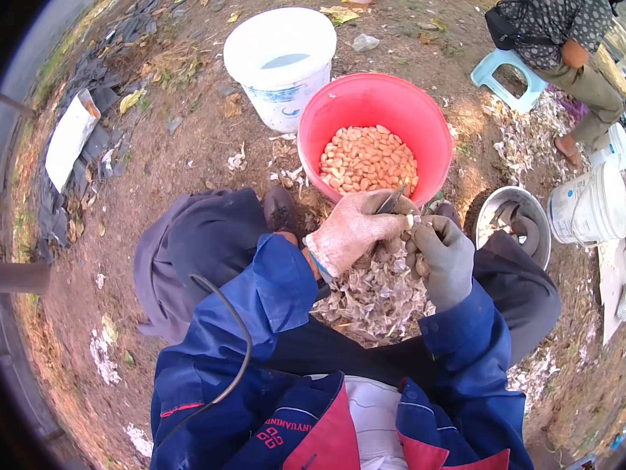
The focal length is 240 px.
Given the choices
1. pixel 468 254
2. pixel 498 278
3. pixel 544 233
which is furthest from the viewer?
pixel 544 233

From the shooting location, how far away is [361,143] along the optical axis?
613 mm

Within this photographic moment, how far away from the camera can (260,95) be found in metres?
0.515

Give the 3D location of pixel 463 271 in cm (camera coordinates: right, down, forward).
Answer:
(18.6, 4.8, 25.8)

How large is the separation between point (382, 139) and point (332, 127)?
14.2cm

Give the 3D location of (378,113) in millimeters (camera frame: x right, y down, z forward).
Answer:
(166, -322, 563)

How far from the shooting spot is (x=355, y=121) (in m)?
0.605

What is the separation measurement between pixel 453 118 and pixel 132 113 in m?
1.451

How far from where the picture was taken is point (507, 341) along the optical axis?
0.254m

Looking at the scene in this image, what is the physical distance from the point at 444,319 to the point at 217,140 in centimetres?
90.5

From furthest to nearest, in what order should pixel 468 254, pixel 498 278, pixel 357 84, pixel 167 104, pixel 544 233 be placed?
pixel 167 104 → pixel 544 233 → pixel 357 84 → pixel 498 278 → pixel 468 254

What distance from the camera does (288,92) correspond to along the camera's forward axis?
508 millimetres

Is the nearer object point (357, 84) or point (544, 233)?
point (357, 84)

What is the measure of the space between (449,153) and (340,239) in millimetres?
312

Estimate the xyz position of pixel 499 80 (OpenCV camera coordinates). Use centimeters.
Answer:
(86.7, -74.1, 70.4)

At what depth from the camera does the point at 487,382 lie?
23.9 centimetres

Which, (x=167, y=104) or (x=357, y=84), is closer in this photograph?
(x=357, y=84)

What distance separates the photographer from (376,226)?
0.279 meters

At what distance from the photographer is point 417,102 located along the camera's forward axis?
1.389 feet

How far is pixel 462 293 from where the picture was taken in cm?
25.6

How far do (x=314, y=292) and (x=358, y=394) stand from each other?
165mm

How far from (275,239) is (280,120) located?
0.347 meters
